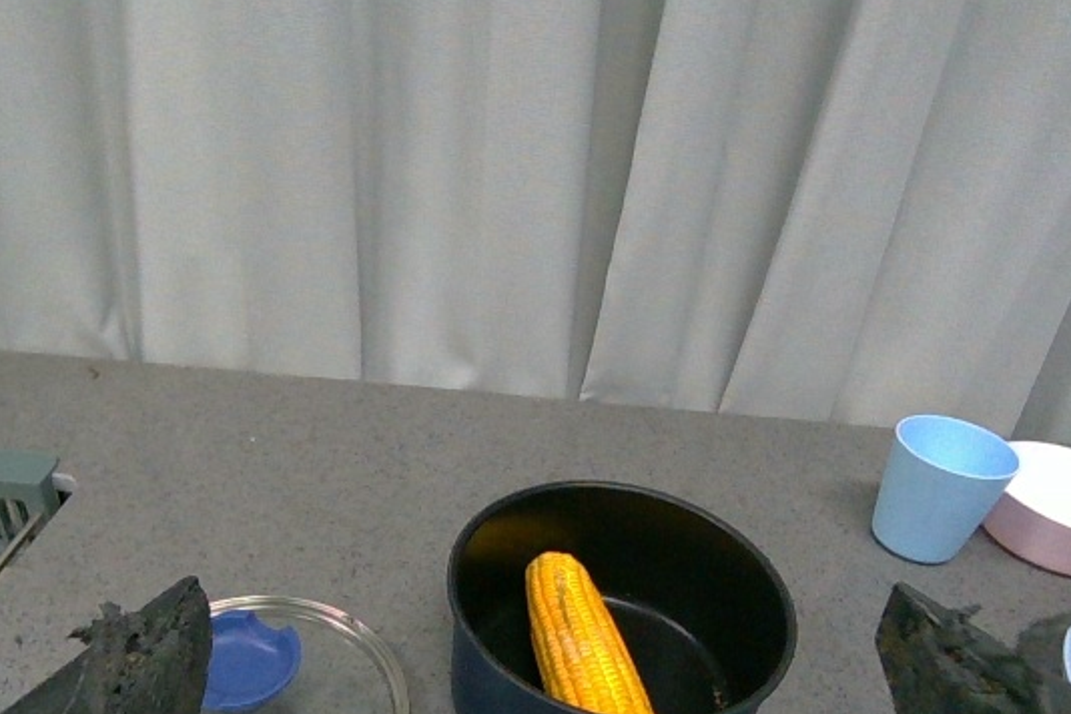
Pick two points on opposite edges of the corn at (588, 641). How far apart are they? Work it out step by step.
Real size ≈ 4.2 cm
Edge pixels: (538, 663), (616, 630)
Apparent size = √((616 − 538)² + (663 − 630)²) = 85 px
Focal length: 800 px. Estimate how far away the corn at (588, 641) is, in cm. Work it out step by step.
Distance from the camera = focal length × real size / apparent size = 800 × 4.2 / 85 = 39.5 cm
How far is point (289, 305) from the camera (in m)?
0.69
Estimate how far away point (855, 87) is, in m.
0.55
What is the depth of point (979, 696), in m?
0.08
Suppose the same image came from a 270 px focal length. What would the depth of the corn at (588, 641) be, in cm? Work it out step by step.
Distance from the camera = focal length × real size / apparent size = 270 × 4.2 / 85 = 13.3 cm
